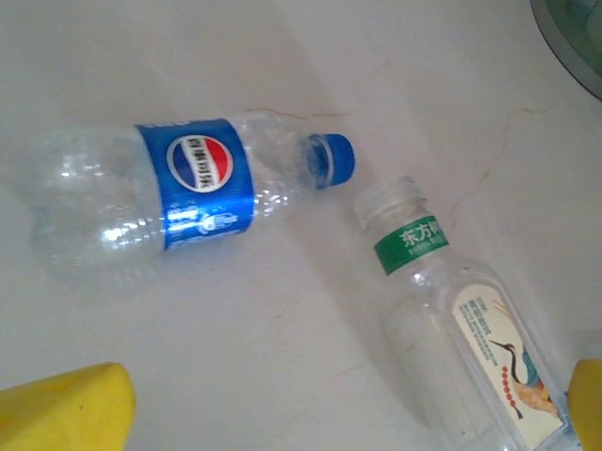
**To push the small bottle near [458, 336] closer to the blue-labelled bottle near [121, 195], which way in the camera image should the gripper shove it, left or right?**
left

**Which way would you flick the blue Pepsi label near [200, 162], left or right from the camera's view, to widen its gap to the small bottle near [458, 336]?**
left

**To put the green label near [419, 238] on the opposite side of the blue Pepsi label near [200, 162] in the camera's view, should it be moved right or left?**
left

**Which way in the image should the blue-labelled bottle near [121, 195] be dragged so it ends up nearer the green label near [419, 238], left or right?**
right

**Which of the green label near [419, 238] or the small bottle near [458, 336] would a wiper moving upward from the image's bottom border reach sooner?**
the small bottle

